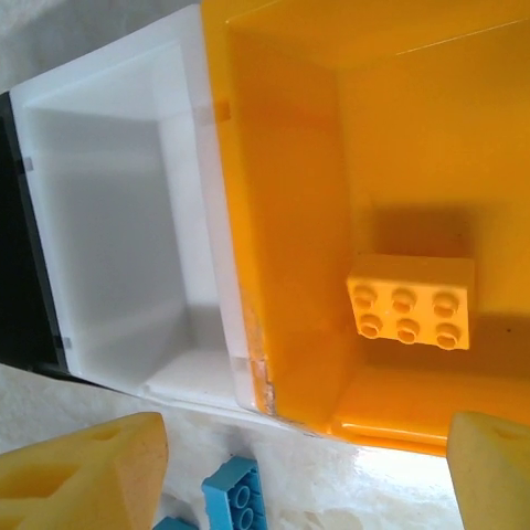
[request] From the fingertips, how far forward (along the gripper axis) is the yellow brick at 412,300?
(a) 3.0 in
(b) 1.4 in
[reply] (a) 3.0 in
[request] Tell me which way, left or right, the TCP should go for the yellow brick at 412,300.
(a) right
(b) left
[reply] (a) right
